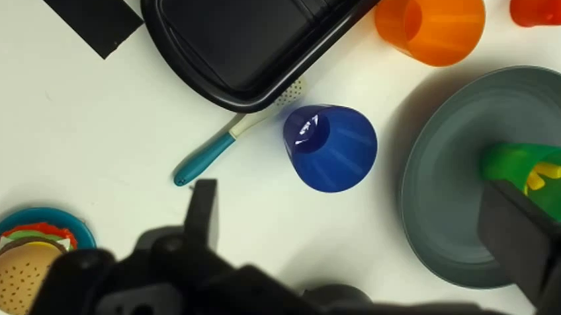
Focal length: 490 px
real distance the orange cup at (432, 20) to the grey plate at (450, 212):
22.8 centimeters.
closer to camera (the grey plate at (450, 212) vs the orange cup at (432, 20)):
The orange cup.
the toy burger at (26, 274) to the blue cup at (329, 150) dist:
29.9 centimeters.
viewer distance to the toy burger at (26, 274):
40.3 centimeters.
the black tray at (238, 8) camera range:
44.9 centimeters.
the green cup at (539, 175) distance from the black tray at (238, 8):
36.8 centimeters.
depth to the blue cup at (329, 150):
49.7 centimeters.
